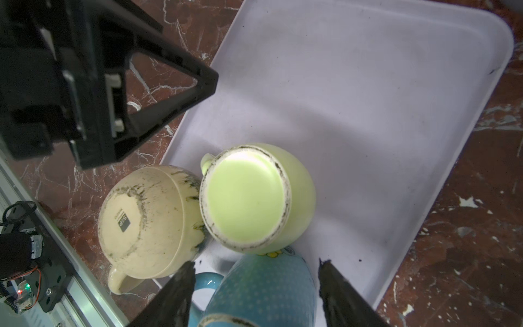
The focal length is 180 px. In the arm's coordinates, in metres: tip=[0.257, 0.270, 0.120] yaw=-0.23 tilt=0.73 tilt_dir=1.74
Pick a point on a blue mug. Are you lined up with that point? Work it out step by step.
Blue mug: pixel (263, 291)
Where the gripper would land, going straight down: (286, 235)
Offset right in the image ≈ -0.002 m
Offset up in the image ≈ -0.020 m
Image right, in the arm's axes = (cos(yaw), sin(yaw)) = (cos(-0.23), sin(-0.23)) = (0.974, -0.228)
Image up, in the arm's axes = (-sin(yaw), cos(yaw)) = (0.228, 0.974)
Move = offset right × image right + offset up × image up = -0.002 × (0.974, -0.228) + (-0.020) × (0.228, 0.974) = (-0.007, -0.019) m
Goal = tip + move = (0.257, 0.270) + (-0.007, -0.019) = (0.250, 0.251) m
Distance to move = √((-0.007)² + (-0.019)²) = 0.02025 m
Lined up (within 0.02 m)? 0.02025 ≥ 0.02, so no
